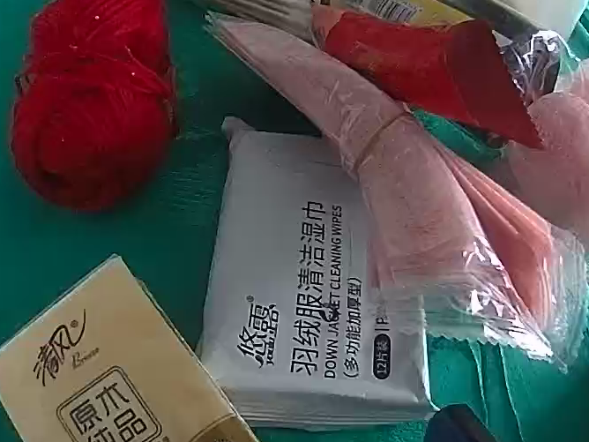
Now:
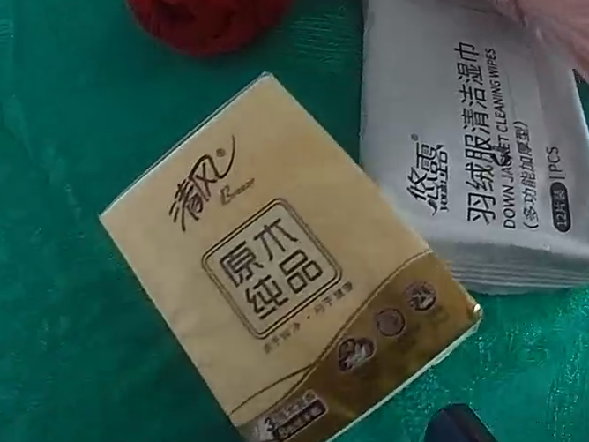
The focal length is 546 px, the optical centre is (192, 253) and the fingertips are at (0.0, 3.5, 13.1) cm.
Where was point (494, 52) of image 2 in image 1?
[340, 210]
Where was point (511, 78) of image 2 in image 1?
[353, 235]
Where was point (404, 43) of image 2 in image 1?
[255, 205]
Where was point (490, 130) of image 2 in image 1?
[323, 288]
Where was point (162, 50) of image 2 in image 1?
[46, 206]
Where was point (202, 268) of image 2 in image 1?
[57, 417]
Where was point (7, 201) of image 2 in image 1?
out of view
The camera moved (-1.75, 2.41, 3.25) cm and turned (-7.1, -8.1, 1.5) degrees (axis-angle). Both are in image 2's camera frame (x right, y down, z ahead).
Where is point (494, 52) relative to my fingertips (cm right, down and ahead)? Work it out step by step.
In image 1: (340, 210)
Lens distortion: too large to triangulate
Depth ≈ 14.9 cm
Right of the camera ≈ 9.8 cm
Down from the camera ≈ -6.5 cm
Offset = (right, down, depth) - fingertips = (9.8, -6.5, 14.9) - (0.0, 3.5, 13.1) = (9.8, -10.0, 1.8) cm
If I closed now, would that point be between the fingertips? no
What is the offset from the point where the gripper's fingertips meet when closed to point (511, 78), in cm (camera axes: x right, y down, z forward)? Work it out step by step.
In image 1: (353, 235)
Lens distortion: too large to triangulate
Depth ≈ 14.4 cm
Right of the camera ≈ 10.1 cm
Down from the camera ≈ -5.5 cm
Offset = (right, down, depth) - fingertips = (10.1, -5.5, 14.4) - (0.0, 3.5, 13.1) = (10.1, -9.0, 1.3) cm
If I closed now, would that point be between the fingertips? no
